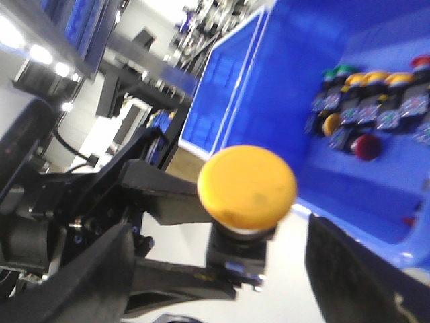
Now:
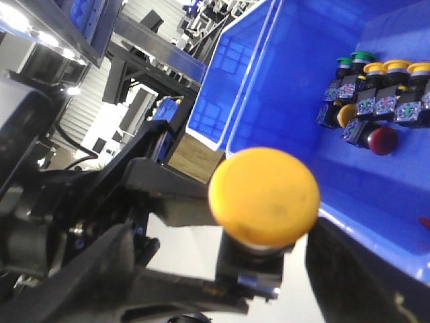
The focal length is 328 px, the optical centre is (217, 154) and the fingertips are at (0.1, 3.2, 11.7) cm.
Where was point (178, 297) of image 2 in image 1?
[172, 284]
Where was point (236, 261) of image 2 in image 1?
[224, 248]
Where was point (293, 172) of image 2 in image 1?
[273, 166]
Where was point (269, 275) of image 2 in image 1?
[253, 261]
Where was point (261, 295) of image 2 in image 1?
[248, 282]
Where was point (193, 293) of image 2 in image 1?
[185, 280]
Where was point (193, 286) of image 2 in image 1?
[184, 273]
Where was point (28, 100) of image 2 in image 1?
[31, 107]
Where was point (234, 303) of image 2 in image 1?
[222, 287]
